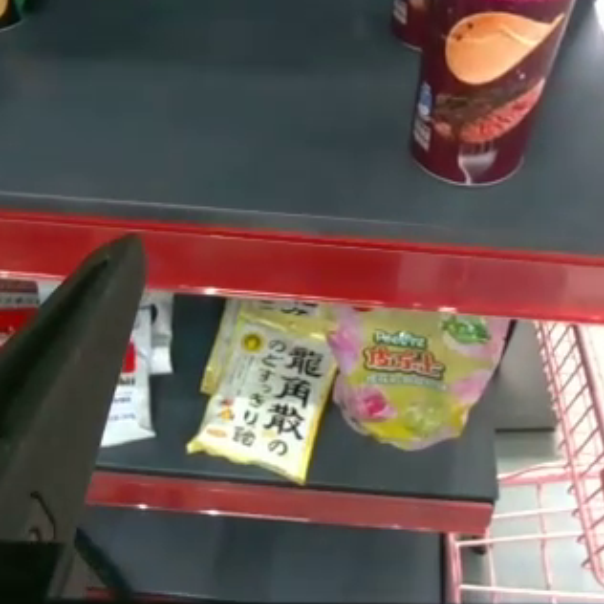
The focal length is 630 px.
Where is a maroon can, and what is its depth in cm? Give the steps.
Pixel: (486, 65)
Edges: (423, 44), (551, 62)
Apparent span = sqrt((551 - 423)^2 + (62 - 44)^2) = 129 px
Physical span ≈ 6.1 cm
Distance = focal length * physical span / apparent span = 630 * 6.1 / 129 = 29.8 cm
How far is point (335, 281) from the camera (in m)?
0.339
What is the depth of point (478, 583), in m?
1.036
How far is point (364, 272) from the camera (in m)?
0.335
